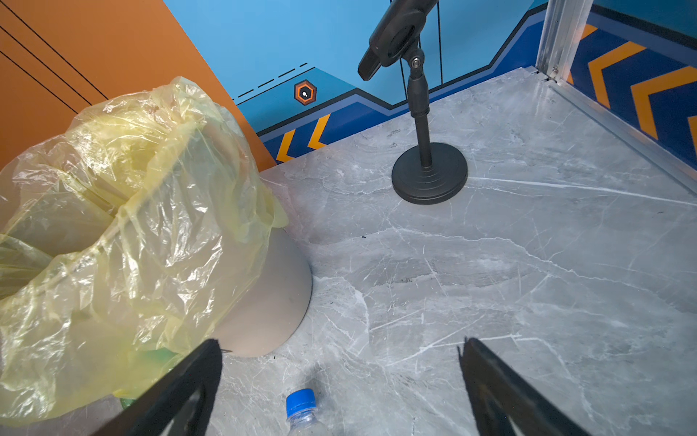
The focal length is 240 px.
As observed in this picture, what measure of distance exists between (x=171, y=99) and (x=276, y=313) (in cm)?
23.3

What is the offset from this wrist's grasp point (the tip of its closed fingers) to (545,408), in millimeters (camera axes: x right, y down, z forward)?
(52, -5, -34)

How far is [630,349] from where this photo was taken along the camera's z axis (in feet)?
0.701

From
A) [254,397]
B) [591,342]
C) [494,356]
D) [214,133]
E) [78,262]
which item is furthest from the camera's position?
[254,397]

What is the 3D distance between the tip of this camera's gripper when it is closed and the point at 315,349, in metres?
0.245

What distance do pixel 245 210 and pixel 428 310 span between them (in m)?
0.230

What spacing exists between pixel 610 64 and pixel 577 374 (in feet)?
1.442

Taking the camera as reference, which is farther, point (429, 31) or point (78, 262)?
point (429, 31)

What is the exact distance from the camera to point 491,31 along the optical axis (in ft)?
1.435

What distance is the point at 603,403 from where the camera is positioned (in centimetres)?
20.3

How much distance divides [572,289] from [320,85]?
467mm

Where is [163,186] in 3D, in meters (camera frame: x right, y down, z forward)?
(-0.106, -0.014, 0.147)

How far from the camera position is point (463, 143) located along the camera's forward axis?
1.342ft

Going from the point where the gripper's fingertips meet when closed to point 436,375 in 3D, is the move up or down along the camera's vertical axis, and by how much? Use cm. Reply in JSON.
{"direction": "down", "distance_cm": 10.8}

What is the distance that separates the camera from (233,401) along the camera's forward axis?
310mm

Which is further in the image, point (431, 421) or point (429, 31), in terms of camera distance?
point (429, 31)

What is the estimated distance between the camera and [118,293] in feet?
0.459

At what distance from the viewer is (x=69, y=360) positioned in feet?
0.434

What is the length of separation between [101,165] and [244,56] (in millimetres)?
280

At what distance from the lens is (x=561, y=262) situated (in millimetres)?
267

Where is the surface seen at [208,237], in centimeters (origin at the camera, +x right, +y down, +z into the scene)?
(-8.0, 1.5, 15.0)

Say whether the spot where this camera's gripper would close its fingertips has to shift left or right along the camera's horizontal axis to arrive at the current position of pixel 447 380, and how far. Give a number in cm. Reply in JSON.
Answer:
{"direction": "right", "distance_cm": 10.9}

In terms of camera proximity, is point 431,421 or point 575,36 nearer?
point 431,421

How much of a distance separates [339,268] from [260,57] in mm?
366

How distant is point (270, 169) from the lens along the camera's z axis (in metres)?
0.571

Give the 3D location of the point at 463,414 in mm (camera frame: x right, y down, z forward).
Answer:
(116, 177, 229)

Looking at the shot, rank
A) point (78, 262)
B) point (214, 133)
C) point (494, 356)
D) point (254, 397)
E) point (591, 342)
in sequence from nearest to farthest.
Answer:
point (494, 356)
point (78, 262)
point (214, 133)
point (591, 342)
point (254, 397)
